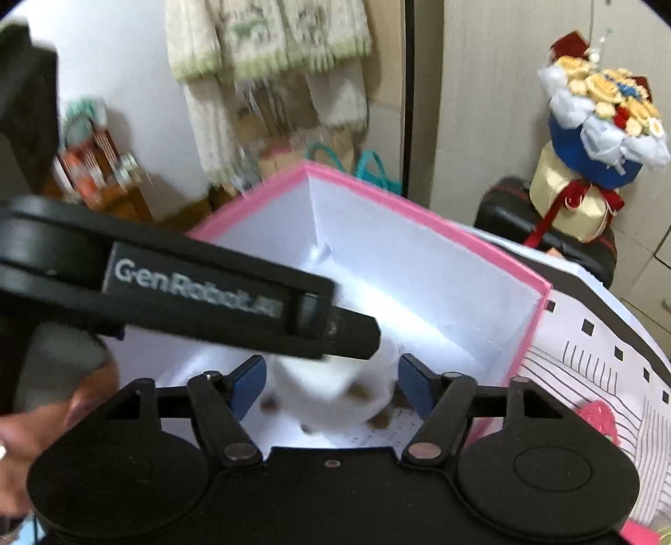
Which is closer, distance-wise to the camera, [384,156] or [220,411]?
[220,411]

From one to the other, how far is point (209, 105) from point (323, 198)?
26.35 inches

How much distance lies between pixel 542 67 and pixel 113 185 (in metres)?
1.269

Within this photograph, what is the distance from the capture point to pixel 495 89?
558mm

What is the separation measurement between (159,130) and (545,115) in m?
1.394

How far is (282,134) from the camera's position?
4.168 feet

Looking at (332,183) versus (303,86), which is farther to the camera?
(303,86)

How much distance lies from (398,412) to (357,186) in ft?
0.559

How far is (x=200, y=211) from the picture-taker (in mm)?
1469

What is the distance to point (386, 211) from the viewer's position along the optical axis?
21.3 cm

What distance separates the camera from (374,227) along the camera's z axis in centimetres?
23.3

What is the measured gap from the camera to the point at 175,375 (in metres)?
0.245

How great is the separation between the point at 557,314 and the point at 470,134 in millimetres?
630

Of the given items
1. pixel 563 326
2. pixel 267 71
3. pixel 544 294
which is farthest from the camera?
pixel 267 71

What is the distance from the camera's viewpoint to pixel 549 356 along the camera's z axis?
235 millimetres

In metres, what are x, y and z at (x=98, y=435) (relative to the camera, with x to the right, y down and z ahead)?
(-0.053, 0.033, 0.050)

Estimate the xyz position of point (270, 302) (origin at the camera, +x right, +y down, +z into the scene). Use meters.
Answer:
(-0.013, 0.002, 0.065)

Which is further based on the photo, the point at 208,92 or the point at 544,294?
the point at 208,92

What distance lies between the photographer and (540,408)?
0.069m

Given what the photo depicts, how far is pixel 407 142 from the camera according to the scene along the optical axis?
61.7 centimetres

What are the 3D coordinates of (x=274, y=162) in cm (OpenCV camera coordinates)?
(-17.7, -39.7, 90.2)

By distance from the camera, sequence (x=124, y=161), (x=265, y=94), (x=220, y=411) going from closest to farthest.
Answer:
1. (x=220, y=411)
2. (x=124, y=161)
3. (x=265, y=94)

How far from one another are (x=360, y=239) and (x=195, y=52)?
2.117ft
